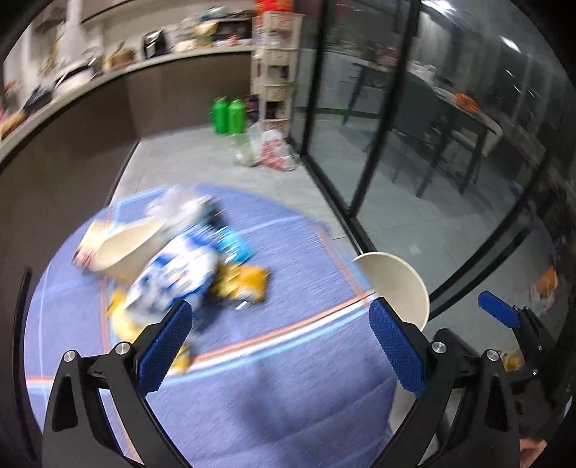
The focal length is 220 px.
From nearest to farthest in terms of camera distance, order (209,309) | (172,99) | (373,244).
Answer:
1. (209,309)
2. (373,244)
3. (172,99)

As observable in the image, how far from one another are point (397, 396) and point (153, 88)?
89.86 inches

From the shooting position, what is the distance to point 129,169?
53.93 inches

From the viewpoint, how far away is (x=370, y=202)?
3.116ft

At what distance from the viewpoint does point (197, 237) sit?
21.3 centimetres

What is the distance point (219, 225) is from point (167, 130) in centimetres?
200.3

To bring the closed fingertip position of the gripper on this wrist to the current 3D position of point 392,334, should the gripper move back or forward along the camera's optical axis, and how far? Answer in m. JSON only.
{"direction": "back", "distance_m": 0.050}

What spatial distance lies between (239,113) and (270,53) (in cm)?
54.3

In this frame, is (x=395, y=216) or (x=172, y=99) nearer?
(x=395, y=216)

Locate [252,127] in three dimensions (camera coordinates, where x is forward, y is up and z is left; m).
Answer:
(1.418, 0.821, 0.221)

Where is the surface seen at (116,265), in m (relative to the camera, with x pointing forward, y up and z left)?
(0.176, -0.024, 0.169)

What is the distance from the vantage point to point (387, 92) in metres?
0.63

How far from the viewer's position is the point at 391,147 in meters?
0.73

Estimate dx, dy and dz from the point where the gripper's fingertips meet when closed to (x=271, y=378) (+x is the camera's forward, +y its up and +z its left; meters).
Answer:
(0.066, -0.106, 0.012)

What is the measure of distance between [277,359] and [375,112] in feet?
3.05

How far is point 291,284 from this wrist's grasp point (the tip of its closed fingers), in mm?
140

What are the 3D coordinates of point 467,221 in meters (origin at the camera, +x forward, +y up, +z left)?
(0.469, 0.059, -0.529)

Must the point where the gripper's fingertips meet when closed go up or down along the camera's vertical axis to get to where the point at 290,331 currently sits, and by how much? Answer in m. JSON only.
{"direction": "down", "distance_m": 0.064}

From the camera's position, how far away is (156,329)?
0.251 ft

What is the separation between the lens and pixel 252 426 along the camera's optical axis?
0.16m

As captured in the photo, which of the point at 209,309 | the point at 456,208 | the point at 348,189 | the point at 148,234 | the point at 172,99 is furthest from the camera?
the point at 172,99

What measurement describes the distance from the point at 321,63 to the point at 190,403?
4.854 feet

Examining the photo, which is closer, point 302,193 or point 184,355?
point 184,355

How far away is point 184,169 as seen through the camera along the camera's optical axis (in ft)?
4.46

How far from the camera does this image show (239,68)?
1445 millimetres

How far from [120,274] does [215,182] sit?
1.19 meters

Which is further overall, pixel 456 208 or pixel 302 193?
pixel 302 193
